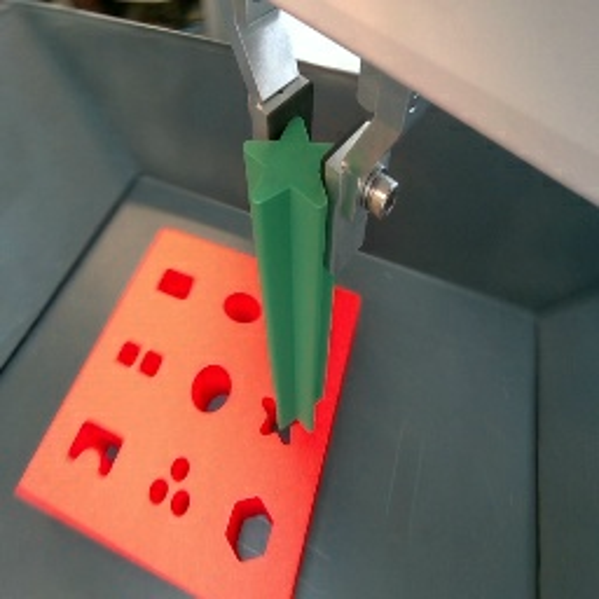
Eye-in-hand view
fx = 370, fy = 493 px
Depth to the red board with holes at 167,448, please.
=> 30.0 centimetres
